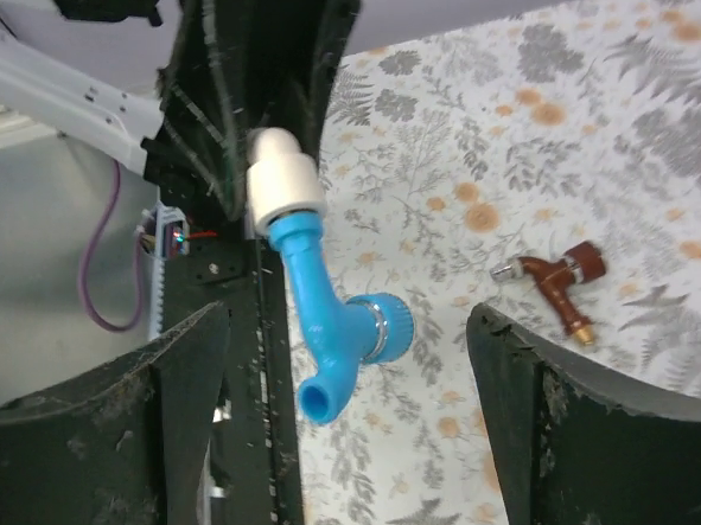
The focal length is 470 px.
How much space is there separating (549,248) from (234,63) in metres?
0.387

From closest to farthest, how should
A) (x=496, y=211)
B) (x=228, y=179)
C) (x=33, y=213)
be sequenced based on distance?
(x=228, y=179) < (x=496, y=211) < (x=33, y=213)

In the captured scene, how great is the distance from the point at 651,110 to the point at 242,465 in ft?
2.008

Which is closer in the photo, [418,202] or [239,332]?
[239,332]

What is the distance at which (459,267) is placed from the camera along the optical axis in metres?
0.498

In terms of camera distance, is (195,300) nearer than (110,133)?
No

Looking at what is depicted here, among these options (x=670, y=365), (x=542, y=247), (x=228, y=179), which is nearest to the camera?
(x=228, y=179)

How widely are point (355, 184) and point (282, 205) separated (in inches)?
14.69

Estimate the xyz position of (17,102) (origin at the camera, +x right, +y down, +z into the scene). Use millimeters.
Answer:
(-308, -148, 426)

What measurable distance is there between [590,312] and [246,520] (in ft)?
1.223

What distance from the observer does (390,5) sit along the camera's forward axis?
2.343ft

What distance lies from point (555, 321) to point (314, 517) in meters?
0.286

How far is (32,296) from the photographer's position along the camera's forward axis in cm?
57.7

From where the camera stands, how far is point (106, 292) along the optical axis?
56.0 centimetres

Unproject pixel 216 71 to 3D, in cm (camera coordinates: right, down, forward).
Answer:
(-6.4, -9.1, 22.0)

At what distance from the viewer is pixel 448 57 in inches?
26.44

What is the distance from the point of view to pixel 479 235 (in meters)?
0.513

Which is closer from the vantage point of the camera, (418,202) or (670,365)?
(670,365)

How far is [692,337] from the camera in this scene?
1.378 ft

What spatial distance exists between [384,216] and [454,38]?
1.106 feet

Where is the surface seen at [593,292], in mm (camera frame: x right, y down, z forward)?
(242, 29, 457)

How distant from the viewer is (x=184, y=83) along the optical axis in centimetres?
24.5

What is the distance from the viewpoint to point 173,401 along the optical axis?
0.334 ft
